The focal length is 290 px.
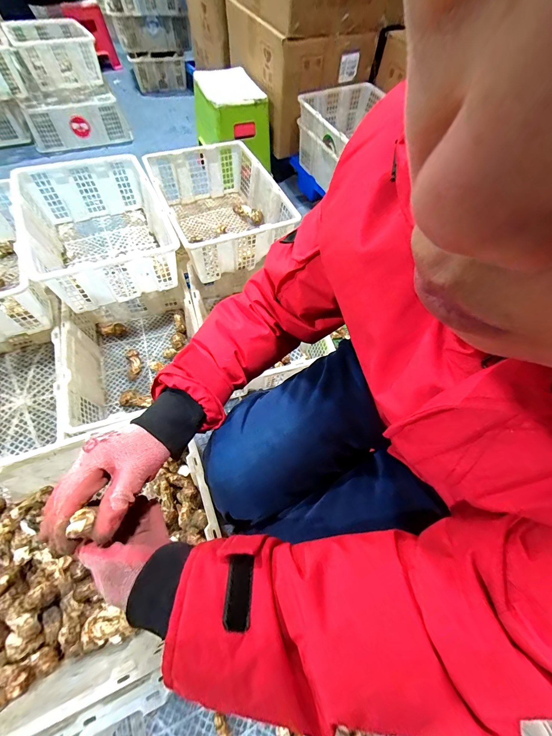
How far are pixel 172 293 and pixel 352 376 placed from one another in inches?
30.92

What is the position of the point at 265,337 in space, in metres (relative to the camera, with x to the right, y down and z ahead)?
(-0.015, -0.042, 0.399)

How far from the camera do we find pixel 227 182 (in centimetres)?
109.7

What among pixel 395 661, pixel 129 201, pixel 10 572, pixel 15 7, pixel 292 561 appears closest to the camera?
pixel 395 661

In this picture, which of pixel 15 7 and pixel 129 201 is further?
pixel 15 7

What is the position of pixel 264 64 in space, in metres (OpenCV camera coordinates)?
(-0.045, -1.166, 1.106)

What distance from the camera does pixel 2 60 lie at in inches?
44.22

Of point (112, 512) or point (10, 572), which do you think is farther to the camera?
point (10, 572)

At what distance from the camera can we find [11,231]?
90.7cm

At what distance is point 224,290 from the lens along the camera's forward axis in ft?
3.568

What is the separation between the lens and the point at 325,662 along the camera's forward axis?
20.3 centimetres

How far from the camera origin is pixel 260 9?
3.672 feet

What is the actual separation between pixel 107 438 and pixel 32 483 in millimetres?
403

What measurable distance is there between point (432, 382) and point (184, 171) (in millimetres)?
1126

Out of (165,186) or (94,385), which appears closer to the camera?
(94,385)

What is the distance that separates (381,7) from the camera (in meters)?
1.074

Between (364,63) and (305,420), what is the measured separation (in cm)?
160.3

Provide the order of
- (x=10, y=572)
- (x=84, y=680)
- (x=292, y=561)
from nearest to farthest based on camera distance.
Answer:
1. (x=292, y=561)
2. (x=84, y=680)
3. (x=10, y=572)

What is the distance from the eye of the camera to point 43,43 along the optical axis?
118.2 centimetres

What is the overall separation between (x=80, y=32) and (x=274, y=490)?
209.1cm

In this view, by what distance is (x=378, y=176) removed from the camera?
207mm

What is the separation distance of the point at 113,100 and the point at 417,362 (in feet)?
6.221

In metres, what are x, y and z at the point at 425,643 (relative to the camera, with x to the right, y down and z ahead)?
(0.101, 0.187, 0.195)
